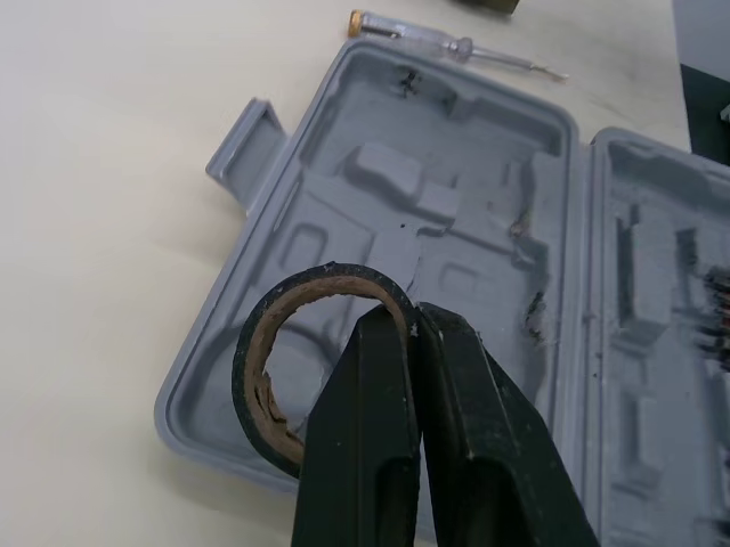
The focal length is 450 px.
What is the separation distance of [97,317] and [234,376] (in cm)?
9.7

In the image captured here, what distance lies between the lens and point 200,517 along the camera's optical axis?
0.128 metres

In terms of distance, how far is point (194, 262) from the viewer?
0.551 ft

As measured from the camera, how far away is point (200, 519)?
12.8cm

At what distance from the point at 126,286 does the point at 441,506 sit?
138 mm

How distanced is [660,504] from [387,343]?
0.142 meters

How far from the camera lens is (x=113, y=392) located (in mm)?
141

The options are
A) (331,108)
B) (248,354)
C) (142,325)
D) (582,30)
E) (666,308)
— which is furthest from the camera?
(582,30)

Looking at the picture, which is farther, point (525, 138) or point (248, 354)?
point (525, 138)

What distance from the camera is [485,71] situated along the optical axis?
25.8 centimetres

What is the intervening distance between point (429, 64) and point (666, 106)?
17.0 centimetres

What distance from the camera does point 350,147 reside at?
20.3cm

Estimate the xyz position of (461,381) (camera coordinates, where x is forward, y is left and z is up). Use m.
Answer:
(0.067, -0.014, -0.016)

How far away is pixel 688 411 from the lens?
0.561 feet

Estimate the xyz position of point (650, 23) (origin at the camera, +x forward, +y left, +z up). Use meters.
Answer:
(0.326, -0.208, 0.185)

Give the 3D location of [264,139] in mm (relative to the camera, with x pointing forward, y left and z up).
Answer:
(164, 38, 50)

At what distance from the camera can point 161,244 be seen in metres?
0.169

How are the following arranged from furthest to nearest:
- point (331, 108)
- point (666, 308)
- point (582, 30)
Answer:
point (582, 30)
point (331, 108)
point (666, 308)

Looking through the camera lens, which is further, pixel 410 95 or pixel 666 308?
pixel 410 95

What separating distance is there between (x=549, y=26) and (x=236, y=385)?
0.319m

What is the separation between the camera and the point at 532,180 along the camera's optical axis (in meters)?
0.199

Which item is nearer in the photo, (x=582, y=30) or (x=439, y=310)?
(x=439, y=310)

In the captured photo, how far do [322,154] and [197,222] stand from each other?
6.0 centimetres
